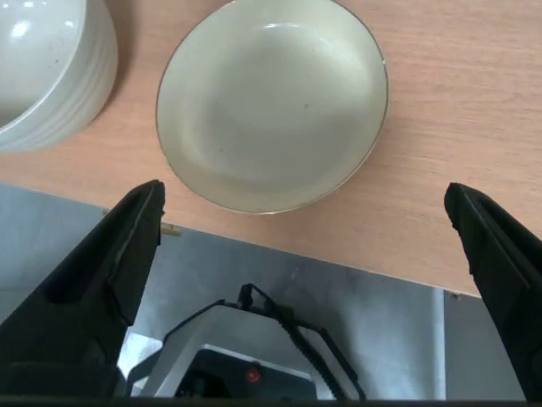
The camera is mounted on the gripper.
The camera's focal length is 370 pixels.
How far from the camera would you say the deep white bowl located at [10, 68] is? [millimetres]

~303 millimetres

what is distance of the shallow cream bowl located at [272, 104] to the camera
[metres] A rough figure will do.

~0.26 metres

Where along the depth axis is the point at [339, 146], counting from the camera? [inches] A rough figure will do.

~10 inches

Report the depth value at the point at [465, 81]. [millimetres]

~232 millimetres

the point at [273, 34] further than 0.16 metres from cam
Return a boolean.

true

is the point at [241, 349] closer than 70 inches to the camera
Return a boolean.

true

